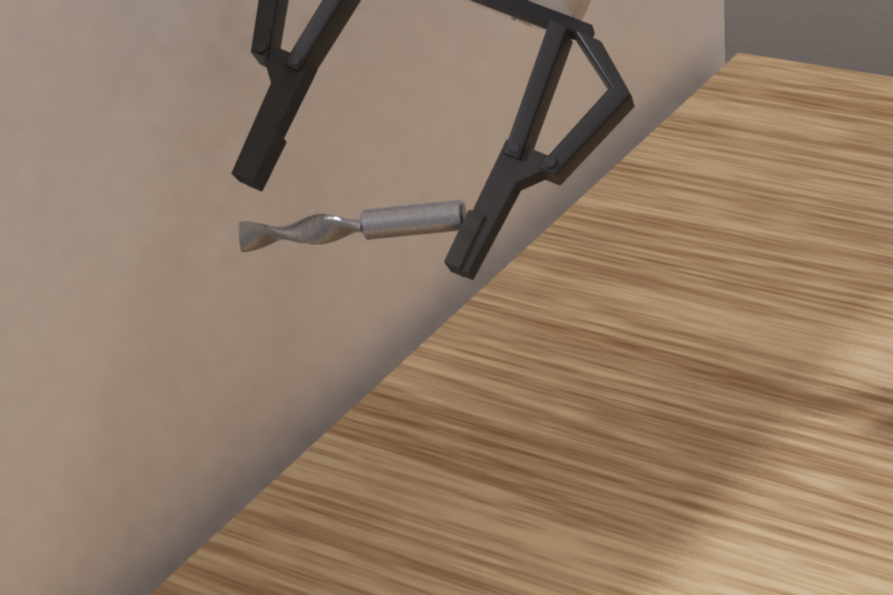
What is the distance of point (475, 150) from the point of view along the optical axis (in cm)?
99.4

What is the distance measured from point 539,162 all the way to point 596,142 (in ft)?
0.08

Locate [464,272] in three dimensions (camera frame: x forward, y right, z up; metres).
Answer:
(0.723, 0.007, 0.009)

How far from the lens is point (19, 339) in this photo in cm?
73.0

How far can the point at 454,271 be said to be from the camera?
731 millimetres

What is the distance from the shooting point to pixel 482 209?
0.72 metres

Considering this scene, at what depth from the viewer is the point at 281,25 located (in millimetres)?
767

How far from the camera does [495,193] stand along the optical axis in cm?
72.5

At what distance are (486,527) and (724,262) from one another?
0.800ft

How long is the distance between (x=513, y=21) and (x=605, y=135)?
11.01 inches

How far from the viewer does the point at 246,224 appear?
2.437 ft

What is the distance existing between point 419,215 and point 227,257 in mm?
134

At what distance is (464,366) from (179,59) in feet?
0.78

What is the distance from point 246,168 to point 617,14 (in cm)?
41.1

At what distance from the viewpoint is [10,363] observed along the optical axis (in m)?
0.73

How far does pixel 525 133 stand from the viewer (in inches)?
28.57

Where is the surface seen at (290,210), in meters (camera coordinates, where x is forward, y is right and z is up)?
(0.864, -0.070, 0.039)

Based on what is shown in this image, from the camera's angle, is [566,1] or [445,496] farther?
[445,496]

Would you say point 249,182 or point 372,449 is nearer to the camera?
point 249,182

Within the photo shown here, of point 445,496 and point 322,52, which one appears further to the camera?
point 445,496

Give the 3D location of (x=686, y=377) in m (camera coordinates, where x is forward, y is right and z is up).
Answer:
(0.912, 0.113, -0.038)
